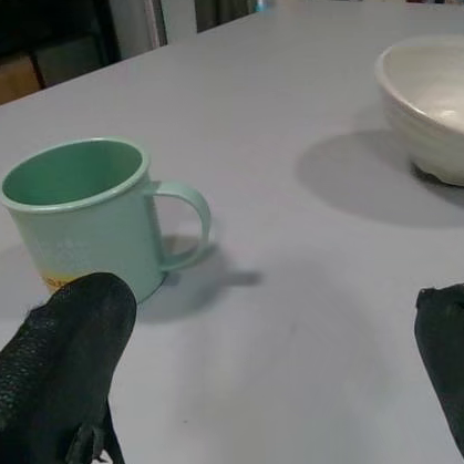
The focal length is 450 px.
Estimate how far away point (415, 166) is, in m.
0.35
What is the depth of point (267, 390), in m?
0.21
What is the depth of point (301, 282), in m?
0.26
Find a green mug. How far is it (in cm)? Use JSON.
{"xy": [91, 226], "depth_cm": 21.7}
